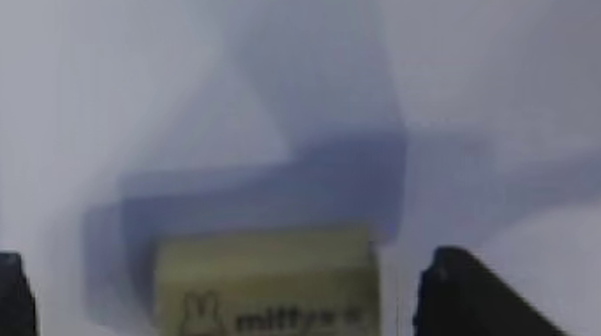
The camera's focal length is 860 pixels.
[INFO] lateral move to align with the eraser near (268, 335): 0.006 m to the right.
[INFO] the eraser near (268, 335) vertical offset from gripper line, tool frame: 0.009 m down.
